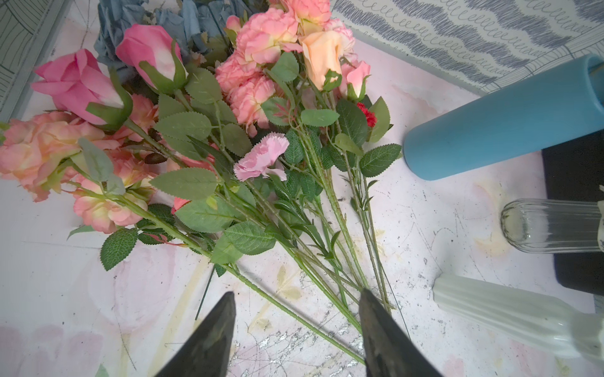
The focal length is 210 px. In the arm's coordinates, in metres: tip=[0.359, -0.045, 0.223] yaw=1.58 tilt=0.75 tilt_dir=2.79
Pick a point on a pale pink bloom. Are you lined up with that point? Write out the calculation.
Pale pink bloom: pixel (76, 84)
Where the gripper would land, going straight down: (250, 257)
Offset right in the image ≈ -0.147 m
Offset up in the image ≈ 0.132 m
Image right, in the arm's axes = (cos(yaw), sin(yaw)) = (cos(1.58), sin(1.58)) = (-0.009, 1.000)
Image up, in the arm's axes = (-sin(yaw), cos(yaw)) = (-1.000, -0.009)
Move = offset right × image right + offset up × image up = -0.147 × (-0.009, 1.000) + 0.132 × (-1.000, -0.009) = (-0.131, -0.148) m
Target = tip + move = (0.359, -0.045) + (-0.131, -0.148) = (0.228, -0.193) m
Distance to move = √((-0.131)² + (-0.148)²) = 0.198 m
Lined up (within 0.02 m)? 0.198 ≥ 0.02, so no
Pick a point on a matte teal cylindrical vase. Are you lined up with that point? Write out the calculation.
Matte teal cylindrical vase: pixel (548, 109)
Where the gripper would land, going straight down: (250, 257)
Offset right in the image ≈ 0.278 m
Offset up in the image ≈ 0.145 m
Image right, in the arm's axes = (cos(yaw), sin(yaw)) = (cos(1.58), sin(1.58)) = (-0.009, 1.000)
Image up, in the arm's axes = (-sin(yaw), cos(yaw)) = (-1.000, -0.009)
Move = offset right × image right + offset up × image up = 0.278 × (-0.009, 1.000) + 0.145 × (-1.000, -0.009) = (-0.148, 0.277) m
Target = tip + move = (0.359, -0.045) + (-0.148, 0.277) = (0.211, 0.232) m
Distance to move = √((-0.148)² + 0.277²) = 0.314 m
Lined up (within 0.02 m)? 0.314 ≥ 0.02, so no
